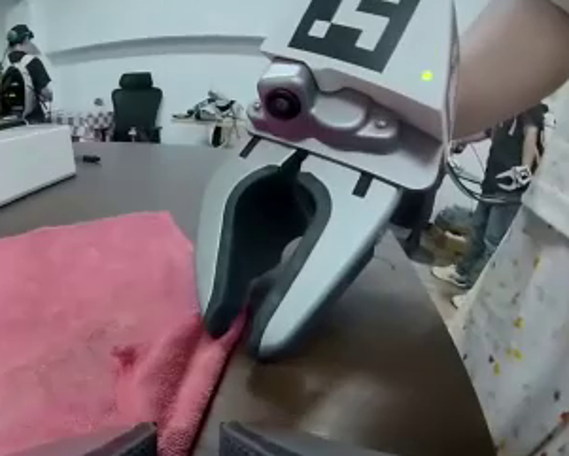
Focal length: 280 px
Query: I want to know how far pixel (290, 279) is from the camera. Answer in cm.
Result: Approximately 13.4 centimeters.
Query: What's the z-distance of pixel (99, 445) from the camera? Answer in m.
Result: 0.056 meters from the camera.
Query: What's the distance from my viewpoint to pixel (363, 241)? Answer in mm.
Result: I'd estimate 134 millimeters.
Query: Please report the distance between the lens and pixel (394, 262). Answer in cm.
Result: Approximately 30.0 centimeters.
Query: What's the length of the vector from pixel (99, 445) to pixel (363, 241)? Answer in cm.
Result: Looks like 13.0 centimeters.
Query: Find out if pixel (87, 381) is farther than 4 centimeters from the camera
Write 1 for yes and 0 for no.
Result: 1
